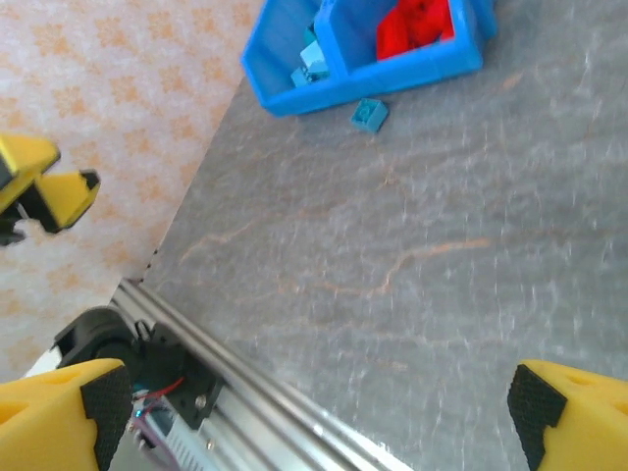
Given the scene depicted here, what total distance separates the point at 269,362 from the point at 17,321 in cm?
51.9

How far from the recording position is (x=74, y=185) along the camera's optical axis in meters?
0.39

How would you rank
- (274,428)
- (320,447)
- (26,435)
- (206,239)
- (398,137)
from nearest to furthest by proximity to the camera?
(26,435) < (320,447) < (274,428) < (398,137) < (206,239)

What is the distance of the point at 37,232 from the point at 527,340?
2.429 feet

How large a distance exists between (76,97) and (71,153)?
0.10 m

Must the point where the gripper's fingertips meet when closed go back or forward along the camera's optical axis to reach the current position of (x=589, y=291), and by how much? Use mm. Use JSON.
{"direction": "forward", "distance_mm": 171}

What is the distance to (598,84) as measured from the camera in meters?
0.32

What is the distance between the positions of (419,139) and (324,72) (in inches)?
7.66

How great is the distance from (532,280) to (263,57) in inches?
17.67

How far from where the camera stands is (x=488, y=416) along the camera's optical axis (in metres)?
0.27

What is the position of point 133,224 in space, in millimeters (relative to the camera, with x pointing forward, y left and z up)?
(757, 365, 16)

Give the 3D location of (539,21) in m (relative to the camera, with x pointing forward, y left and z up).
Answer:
(0.377, -0.220, 0.210)

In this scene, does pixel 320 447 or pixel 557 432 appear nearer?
pixel 557 432

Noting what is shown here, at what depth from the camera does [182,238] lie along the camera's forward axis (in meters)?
0.67

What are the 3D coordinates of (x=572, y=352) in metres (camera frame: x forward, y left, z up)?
(0.257, -0.172, -0.082)

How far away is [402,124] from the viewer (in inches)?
17.28

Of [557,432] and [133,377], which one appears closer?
[557,432]

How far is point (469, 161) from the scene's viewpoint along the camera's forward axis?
366 millimetres

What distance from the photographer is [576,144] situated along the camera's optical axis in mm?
309

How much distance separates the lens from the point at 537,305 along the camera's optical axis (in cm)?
28.2

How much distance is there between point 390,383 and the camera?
1.085ft

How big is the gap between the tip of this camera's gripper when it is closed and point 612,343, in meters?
0.25

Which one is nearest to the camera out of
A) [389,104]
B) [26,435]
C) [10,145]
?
[26,435]

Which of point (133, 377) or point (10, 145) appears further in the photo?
point (133, 377)

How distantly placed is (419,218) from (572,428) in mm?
313

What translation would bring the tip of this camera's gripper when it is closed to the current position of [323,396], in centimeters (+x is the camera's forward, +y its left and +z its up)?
(27.4, -0.5, -12.3)

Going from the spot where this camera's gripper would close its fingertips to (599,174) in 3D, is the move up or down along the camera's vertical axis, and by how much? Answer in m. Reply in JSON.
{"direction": "up", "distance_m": 0.080}
